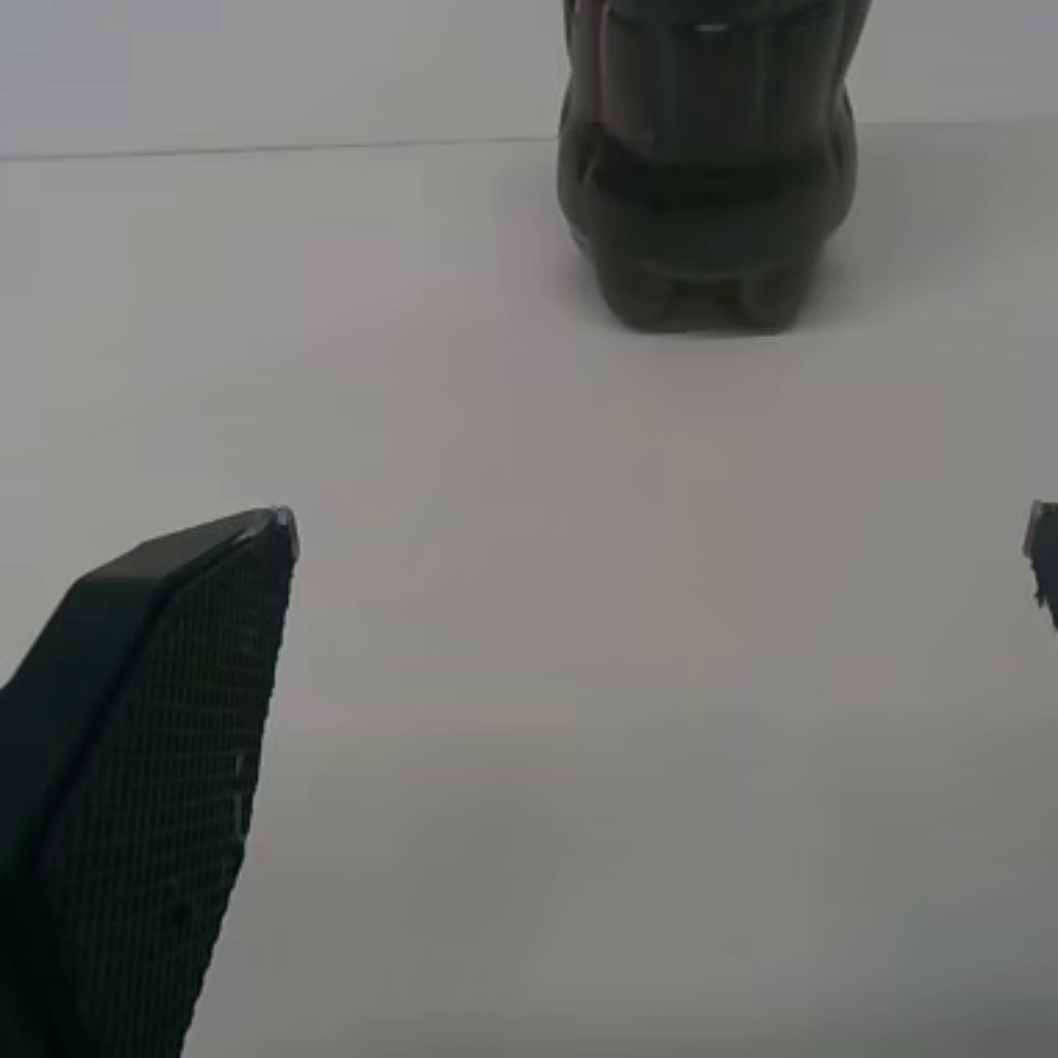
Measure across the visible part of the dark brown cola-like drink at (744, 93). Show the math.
Physical size ≈ 5.3 cm
Edge pixels: (568, 91), (846, 95)
Apparent size = sqrt((846 - 568)^2 + (95 - 91)^2) = 278 px
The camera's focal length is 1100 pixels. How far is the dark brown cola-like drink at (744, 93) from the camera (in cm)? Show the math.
Depth = focal length * physical size / apparent size = 1100 * 5.3 / 278 = 21.0 cm
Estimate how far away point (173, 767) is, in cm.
7.3
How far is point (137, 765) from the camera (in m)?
0.068
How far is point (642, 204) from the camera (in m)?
0.213
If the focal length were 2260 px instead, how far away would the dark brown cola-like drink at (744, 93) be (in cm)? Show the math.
Depth = focal length * physical size / apparent size = 2260 * 5.3 / 278 = 43.1 cm
